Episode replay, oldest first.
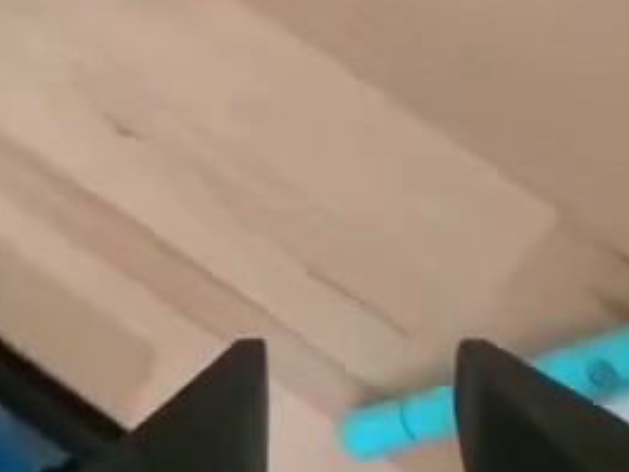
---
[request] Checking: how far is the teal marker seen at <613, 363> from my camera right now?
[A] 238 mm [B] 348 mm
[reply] A
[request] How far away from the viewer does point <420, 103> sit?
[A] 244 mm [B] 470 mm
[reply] A
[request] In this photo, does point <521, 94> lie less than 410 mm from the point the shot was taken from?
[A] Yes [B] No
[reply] A
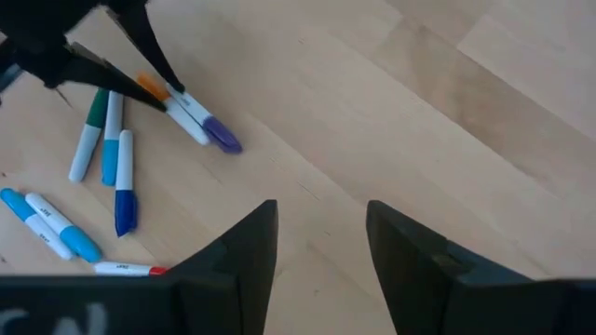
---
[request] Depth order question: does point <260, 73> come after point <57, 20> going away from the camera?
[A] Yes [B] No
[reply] A
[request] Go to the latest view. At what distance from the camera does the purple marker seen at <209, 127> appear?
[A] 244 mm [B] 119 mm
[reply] A
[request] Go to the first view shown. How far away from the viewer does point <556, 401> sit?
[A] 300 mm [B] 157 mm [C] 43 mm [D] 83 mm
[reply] D
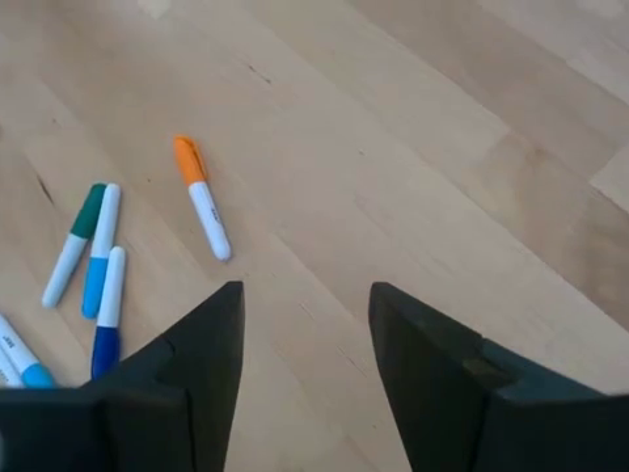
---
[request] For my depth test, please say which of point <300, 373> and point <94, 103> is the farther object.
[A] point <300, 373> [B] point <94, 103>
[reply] B
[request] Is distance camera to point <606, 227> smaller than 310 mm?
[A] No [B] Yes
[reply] B
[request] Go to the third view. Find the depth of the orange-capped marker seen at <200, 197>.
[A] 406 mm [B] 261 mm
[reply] B
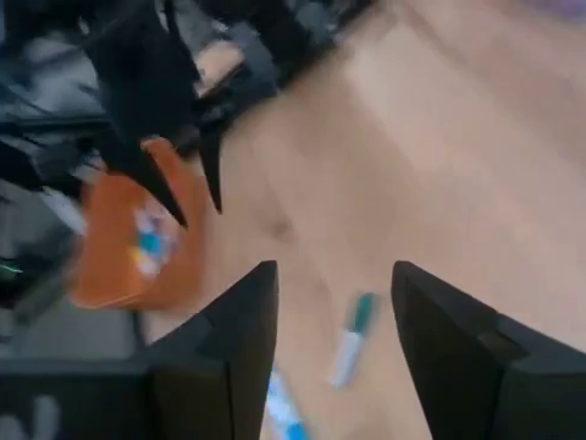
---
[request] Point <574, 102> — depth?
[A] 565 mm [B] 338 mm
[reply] B
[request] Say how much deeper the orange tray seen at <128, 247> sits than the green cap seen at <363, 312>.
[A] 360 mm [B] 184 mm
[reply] B
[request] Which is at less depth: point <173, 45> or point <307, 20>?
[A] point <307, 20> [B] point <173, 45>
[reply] B
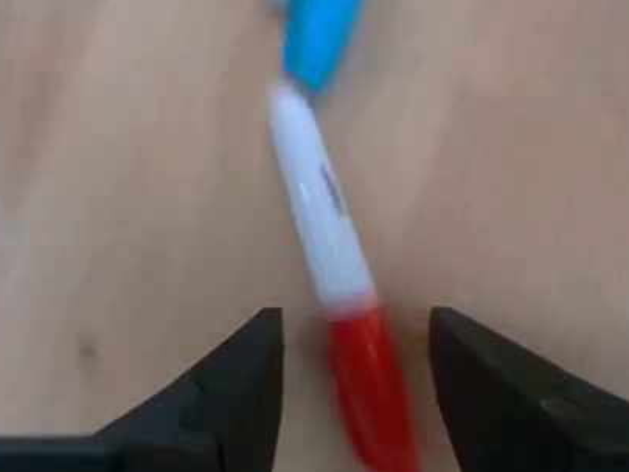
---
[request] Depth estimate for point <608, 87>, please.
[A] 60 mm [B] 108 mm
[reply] B
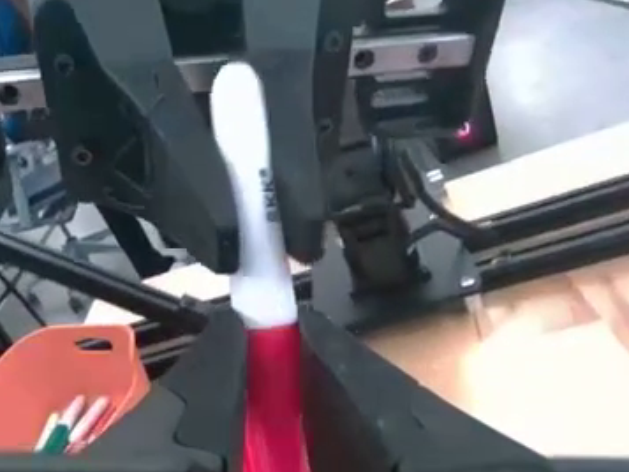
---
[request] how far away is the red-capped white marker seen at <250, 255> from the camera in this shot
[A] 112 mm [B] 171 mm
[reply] A
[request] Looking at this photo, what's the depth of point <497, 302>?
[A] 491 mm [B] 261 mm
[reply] A
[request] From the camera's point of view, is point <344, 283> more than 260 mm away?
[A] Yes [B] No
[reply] A
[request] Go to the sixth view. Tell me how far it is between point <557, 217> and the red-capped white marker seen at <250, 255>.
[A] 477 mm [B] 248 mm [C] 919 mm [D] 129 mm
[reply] A
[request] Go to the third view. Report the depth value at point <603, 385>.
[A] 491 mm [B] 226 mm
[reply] B
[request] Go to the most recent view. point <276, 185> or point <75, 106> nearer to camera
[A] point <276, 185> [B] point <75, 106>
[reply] A
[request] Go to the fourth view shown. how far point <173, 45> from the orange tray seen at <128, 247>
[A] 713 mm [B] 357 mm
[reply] B
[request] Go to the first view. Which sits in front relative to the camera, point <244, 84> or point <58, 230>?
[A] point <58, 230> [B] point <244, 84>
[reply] B
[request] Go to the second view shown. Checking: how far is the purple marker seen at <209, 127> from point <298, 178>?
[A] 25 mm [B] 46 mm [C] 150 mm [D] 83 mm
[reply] D
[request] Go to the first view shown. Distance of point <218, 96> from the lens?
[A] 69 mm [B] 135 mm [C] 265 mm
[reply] C
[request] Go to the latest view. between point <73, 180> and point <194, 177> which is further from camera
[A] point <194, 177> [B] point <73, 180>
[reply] B
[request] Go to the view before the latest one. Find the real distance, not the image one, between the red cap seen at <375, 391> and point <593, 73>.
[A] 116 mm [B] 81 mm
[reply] B
